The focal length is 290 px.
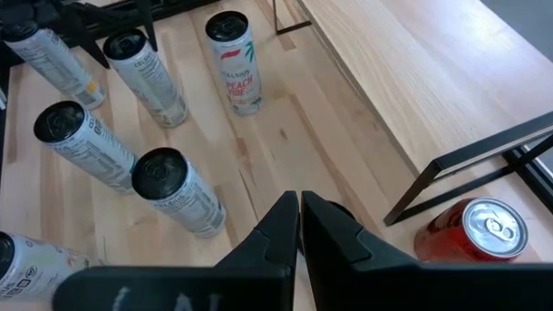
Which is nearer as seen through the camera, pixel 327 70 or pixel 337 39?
pixel 337 39

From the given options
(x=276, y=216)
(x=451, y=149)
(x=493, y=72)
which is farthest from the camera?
(x=493, y=72)

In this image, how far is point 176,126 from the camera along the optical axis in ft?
1.600

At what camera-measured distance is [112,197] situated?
17.25 inches

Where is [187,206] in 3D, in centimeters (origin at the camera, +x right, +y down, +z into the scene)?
(-9.1, 5.2, 30.0)

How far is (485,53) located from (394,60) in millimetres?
99

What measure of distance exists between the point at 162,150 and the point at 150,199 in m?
0.049

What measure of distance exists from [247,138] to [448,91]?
279mm

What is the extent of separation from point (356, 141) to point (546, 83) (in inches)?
8.71

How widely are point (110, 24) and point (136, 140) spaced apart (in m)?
0.291

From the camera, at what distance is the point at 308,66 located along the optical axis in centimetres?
52.6

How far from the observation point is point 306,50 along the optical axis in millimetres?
545

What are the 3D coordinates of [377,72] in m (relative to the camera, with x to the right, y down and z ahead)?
(0.110, -0.090, 0.322)

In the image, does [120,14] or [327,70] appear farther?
[120,14]

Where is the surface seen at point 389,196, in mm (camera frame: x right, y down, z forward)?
(155, 56, 406)

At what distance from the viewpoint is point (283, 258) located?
0.198ft

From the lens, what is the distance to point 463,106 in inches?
11.54

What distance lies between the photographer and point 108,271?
0.034 m

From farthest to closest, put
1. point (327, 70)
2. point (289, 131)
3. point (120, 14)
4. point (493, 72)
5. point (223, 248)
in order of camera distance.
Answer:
point (120, 14)
point (327, 70)
point (289, 131)
point (223, 248)
point (493, 72)

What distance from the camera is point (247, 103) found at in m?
0.459

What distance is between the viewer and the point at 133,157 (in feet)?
1.358

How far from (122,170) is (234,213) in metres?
0.159

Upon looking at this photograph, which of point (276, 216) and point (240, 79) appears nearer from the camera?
point (276, 216)
